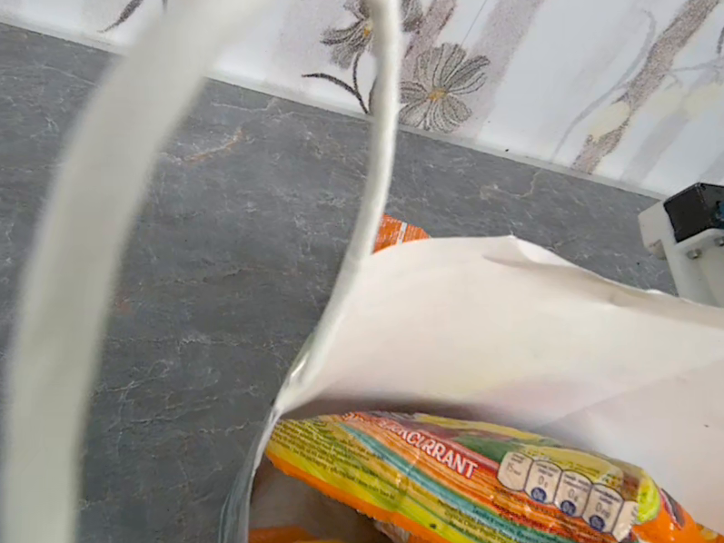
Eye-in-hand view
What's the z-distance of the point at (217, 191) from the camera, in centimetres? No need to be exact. 50 cm
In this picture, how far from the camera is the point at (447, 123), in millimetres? 719 mm
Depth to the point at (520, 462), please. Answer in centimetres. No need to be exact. 21 cm
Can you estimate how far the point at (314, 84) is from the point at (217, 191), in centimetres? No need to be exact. 21 cm
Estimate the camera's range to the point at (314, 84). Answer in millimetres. 651 mm
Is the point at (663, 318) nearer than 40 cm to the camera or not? yep
